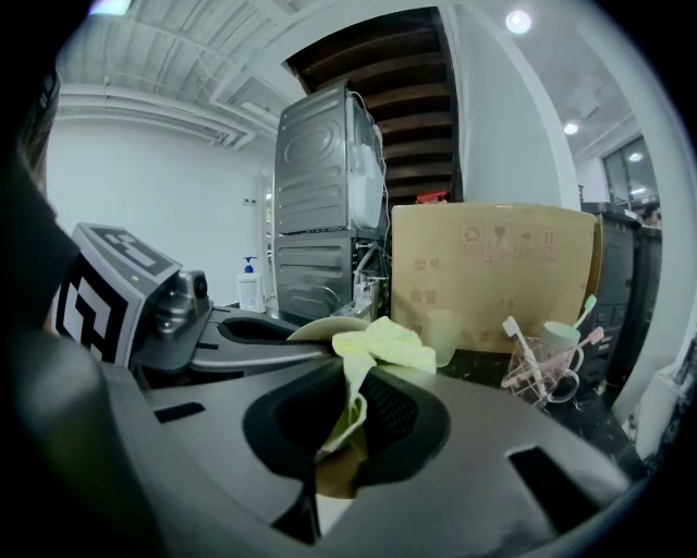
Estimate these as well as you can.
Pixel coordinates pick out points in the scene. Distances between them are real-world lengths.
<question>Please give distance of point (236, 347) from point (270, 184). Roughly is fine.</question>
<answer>Roughly 285 cm.</answer>
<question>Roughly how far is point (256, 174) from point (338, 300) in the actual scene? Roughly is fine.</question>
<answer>About 241 cm apart.</answer>
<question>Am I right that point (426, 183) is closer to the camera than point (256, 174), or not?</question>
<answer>yes</answer>
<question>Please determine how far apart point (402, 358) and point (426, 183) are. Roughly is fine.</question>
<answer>I'd say 216 cm.</answer>
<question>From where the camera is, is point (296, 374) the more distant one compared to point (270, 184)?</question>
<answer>no</answer>
